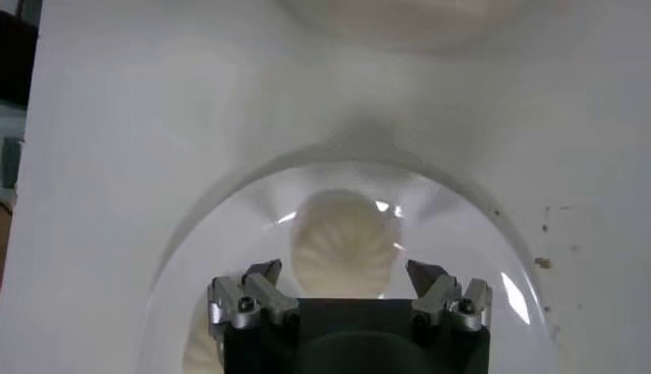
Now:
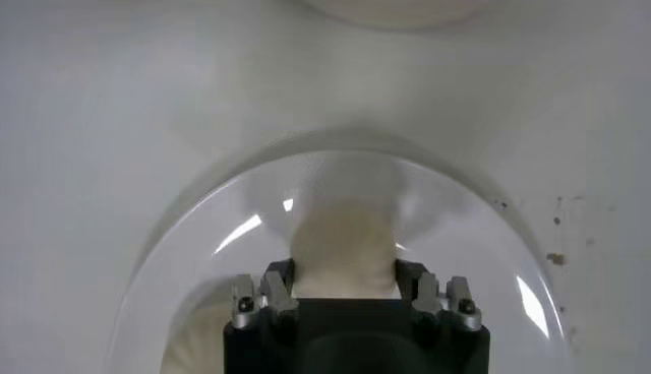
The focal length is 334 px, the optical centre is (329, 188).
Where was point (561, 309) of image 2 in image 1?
[546, 309]
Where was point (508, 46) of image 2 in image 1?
[501, 66]
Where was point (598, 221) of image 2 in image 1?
[582, 228]
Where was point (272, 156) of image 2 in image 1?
[283, 165]
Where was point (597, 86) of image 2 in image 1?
[583, 104]
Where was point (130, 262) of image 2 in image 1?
[152, 261]
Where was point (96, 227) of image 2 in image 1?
[121, 228]
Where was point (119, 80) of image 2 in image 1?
[143, 94]
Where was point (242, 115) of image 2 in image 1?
[256, 127]
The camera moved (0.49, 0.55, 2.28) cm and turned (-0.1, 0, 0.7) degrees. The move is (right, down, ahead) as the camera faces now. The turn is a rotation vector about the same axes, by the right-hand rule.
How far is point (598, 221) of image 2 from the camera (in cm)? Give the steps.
Same point in image 1: (582, 228)
Lens distortion: small
With the camera's turn undone = (582, 228) rotated by (0.1, 0, -0.7) degrees = (582, 224)
Shift in x = 582 - 598 = -16 px
Pixels from centre = 582 - 329 = 253 px
Depth = (focal length * move right - pixels from centre * move ahead) / shift = (334 * 0.49 - 253 * 2.28) / (-16) = (163.66 - 576.84) / (-16) = -413.18 / (-16) = 25.8 cm
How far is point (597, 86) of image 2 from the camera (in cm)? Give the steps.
Same point in image 1: (583, 104)
Lens distortion: small
With the camera's turn undone = (583, 104) rotated by (0.1, 0, -0.7) degrees = (582, 100)
Shift in x = 582 - 597 = -15 px
Pixels from centre = 582 - 329 = 253 px
Depth = (focal length * move right - pixels from centre * move ahead) / shift = (334 * 0.49 - 253 * 2.28) / (-15) = (163.66 - 576.84) / (-15) = -413.18 / (-15) = 27.5 cm
